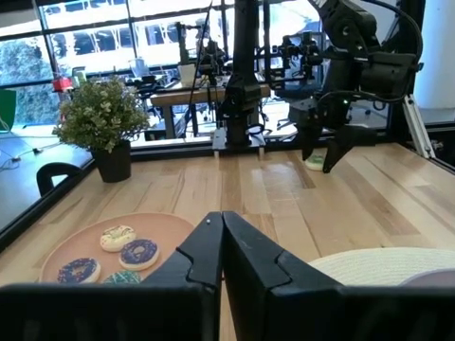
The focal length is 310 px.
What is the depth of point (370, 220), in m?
0.43
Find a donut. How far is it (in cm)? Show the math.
Pixel: (139, 255)
Endpoints: (120, 254), (158, 254)
Span in the image = 158 − 120 = 38 px
Real span ≈ 5.0 cm
Depth = focal length × real span ÷ span in the image = 310 × 5.0 ÷ 38 = 40.8 cm
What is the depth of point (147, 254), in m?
0.40
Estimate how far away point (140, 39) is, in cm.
371.2
